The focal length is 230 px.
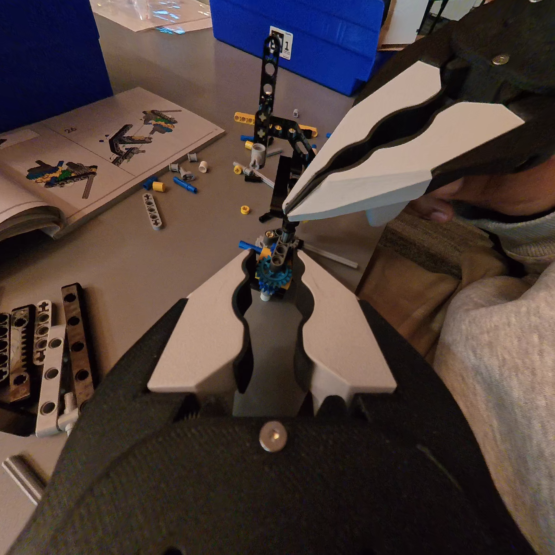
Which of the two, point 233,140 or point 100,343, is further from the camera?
point 233,140

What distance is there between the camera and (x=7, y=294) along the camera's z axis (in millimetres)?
140

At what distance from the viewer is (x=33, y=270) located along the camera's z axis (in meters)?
0.149

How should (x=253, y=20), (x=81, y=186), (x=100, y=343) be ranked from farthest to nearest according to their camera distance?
(x=253, y=20) > (x=81, y=186) > (x=100, y=343)

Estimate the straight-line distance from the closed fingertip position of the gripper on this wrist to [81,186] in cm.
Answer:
17.0

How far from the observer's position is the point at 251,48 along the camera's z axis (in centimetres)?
38.4

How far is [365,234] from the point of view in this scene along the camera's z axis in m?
0.217

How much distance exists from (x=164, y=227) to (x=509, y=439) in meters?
0.236

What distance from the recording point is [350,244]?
20.8cm

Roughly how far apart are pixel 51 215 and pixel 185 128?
0.526ft

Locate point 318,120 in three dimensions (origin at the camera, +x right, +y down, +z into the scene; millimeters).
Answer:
(56, -212, 314)

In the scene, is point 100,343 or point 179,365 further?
point 100,343

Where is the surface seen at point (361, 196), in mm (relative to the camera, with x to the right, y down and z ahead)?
(39, -38, 108)

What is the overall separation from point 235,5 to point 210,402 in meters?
0.530

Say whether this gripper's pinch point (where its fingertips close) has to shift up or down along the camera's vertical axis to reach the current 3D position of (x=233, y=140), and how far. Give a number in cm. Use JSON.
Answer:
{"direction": "up", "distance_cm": 13.8}

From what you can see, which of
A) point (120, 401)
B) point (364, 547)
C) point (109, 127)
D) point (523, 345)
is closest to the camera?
point (364, 547)

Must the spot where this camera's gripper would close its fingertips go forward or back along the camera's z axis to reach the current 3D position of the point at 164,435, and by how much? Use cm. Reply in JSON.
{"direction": "back", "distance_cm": 10.3}

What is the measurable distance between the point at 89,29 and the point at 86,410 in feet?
1.054

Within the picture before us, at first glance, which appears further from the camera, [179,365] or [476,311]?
[476,311]

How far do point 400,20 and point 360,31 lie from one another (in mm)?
69

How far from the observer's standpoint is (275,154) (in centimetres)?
25.9

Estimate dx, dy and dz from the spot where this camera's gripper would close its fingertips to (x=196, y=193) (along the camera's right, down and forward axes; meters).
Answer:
(-0.072, -0.061, 0.055)

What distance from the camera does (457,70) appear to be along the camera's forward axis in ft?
0.361

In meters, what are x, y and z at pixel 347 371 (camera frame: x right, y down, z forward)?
(0.020, 0.027, 0.068)

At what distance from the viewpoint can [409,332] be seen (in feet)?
0.563

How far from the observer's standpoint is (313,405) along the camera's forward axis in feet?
0.448

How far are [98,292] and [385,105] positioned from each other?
0.195m
